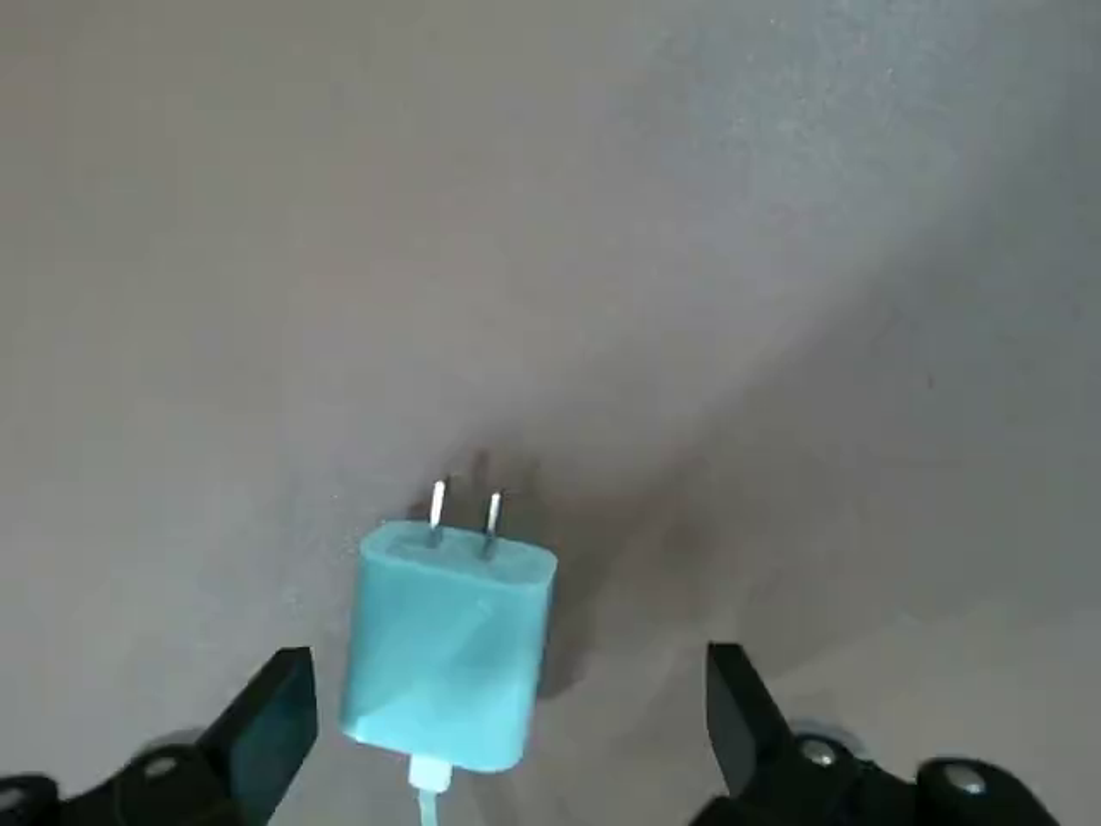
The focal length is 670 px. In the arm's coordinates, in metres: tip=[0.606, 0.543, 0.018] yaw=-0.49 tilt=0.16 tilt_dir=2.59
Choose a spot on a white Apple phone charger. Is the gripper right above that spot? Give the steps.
White Apple phone charger: at (451, 646)
Going straight down, the gripper lands at: (516, 649)
Error right in the image ≈ -0.009 m
Error up in the image ≈ 0.009 m
Image right, in the arm's axes = (cos(yaw), sin(yaw)) = (cos(-0.49), sin(-0.49)) = (0.882, -0.471)
Image up, in the arm's axes = (-sin(yaw), cos(yaw)) = (0.471, 0.882)
Move = error right × image right + error up × image up = -0.009 × (0.882, -0.471) + 0.009 × (0.471, 0.882) = (-0.004, 0.012) m
Target = tip + move = (0.606, 0.543) + (-0.004, 0.012) = (0.602, 0.555) m
Distance to move = √((-0.004)² + 0.012²) = 0.013 m
Lined up (within 0.02 m)? 0.013 < 0.02, so yes
